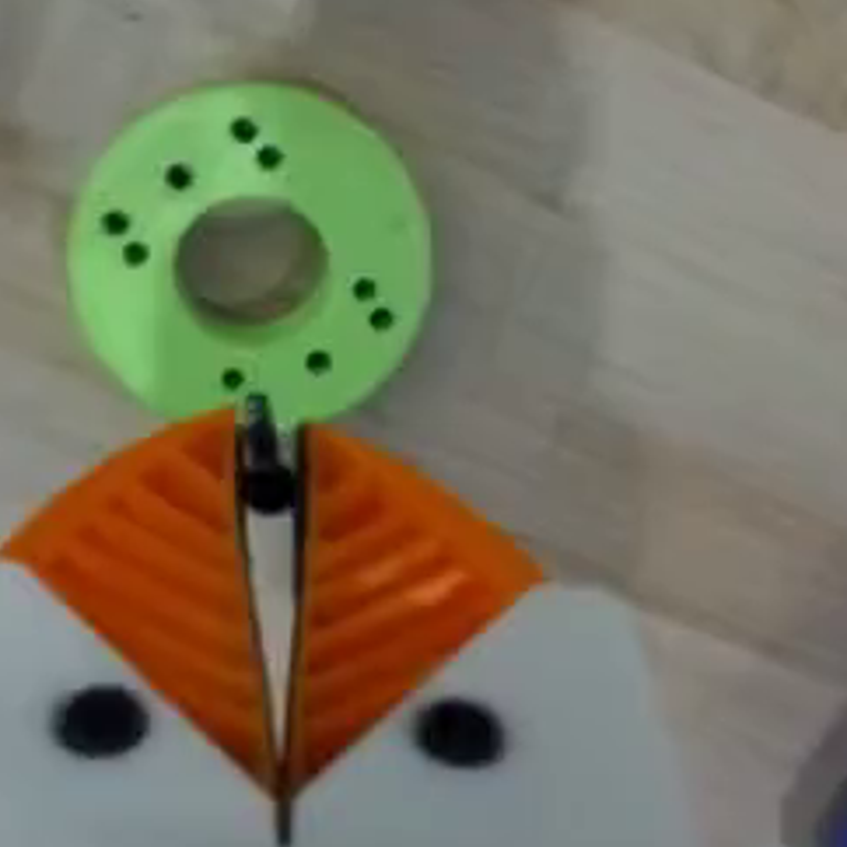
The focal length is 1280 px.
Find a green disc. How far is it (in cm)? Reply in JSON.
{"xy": [246, 145], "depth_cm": 29.9}
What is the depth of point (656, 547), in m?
0.360
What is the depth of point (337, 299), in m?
0.312
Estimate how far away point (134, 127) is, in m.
0.297
